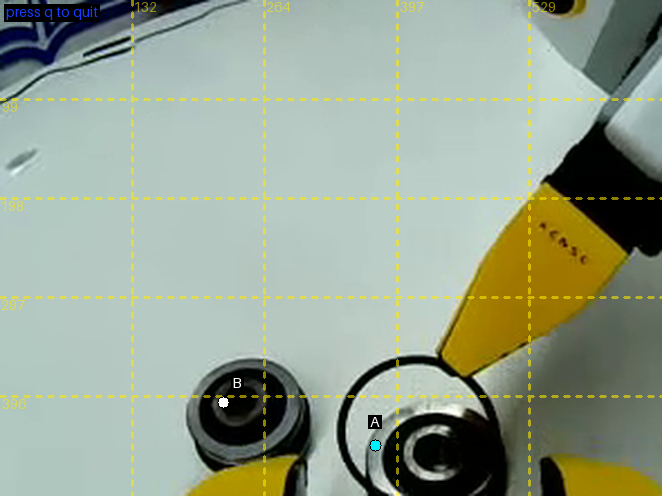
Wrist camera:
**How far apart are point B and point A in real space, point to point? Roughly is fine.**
around 5 cm

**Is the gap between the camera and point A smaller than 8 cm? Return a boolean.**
false

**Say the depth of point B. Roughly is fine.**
around 15 cm

